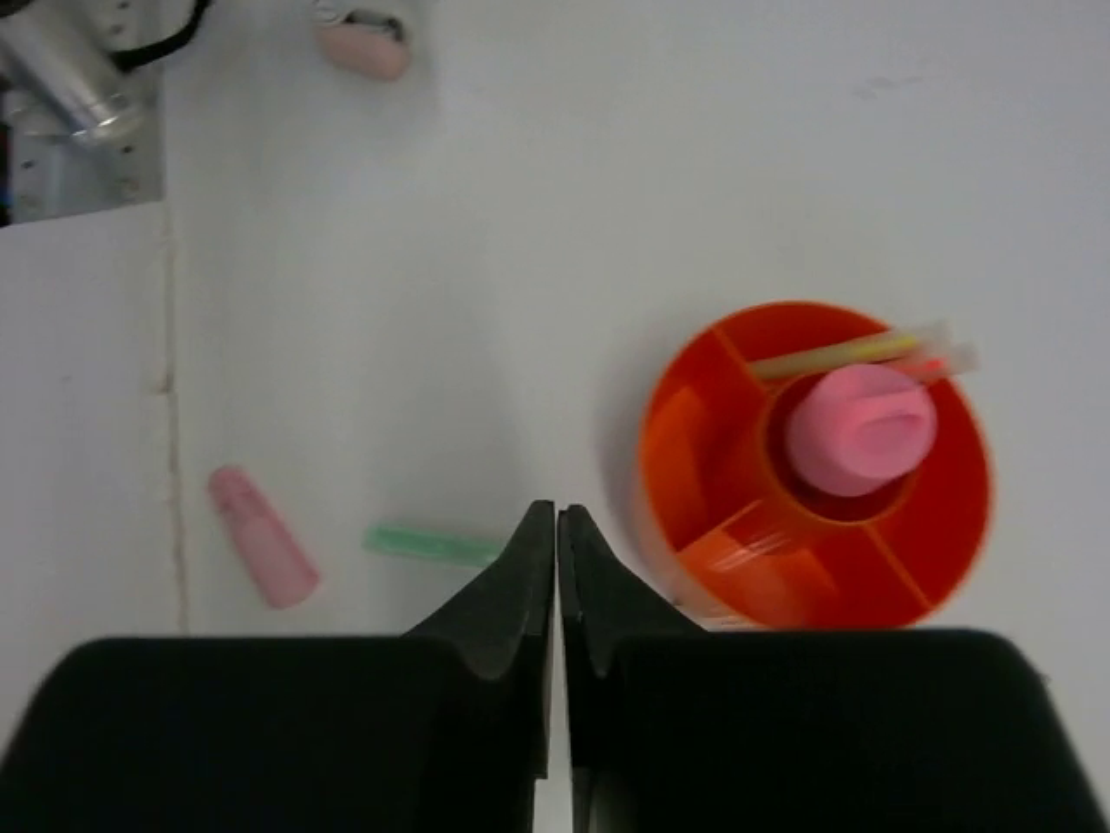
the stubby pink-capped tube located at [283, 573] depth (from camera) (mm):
347
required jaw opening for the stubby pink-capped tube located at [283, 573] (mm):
26
